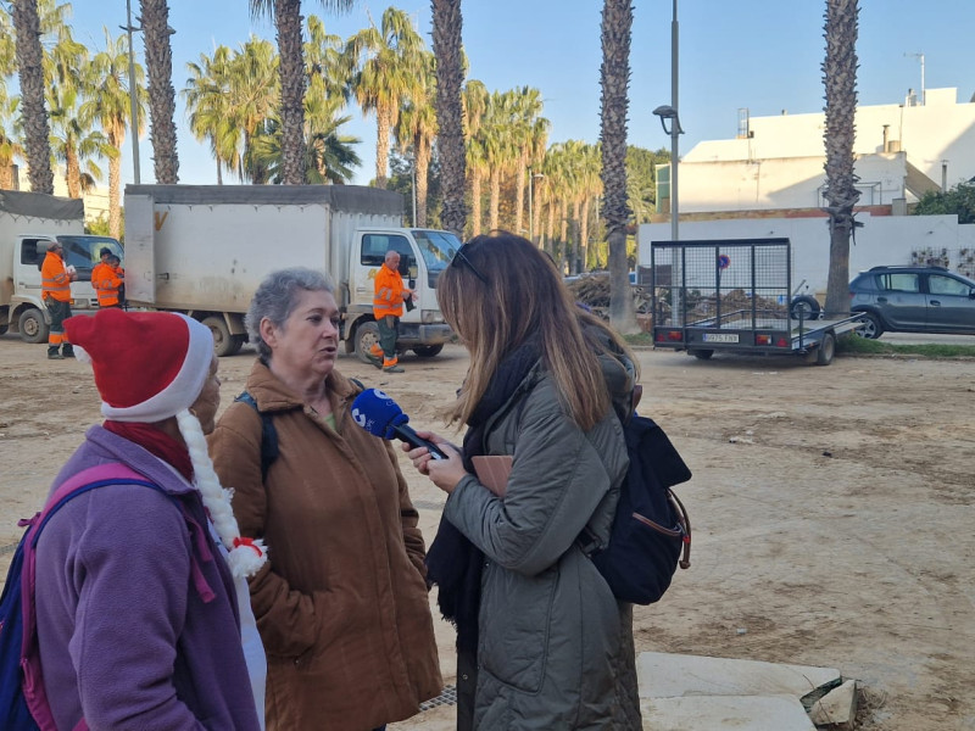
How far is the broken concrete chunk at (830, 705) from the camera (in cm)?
419.1
